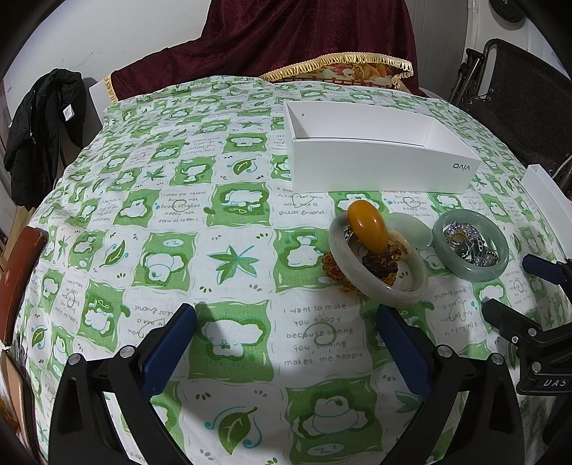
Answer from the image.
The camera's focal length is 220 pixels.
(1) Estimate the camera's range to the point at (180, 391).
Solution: 8.3 centimeters
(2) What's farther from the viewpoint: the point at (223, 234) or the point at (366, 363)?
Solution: The point at (223, 234)
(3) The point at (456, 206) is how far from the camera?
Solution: 16.3 centimeters
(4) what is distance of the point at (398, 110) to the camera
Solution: 19.0 centimeters
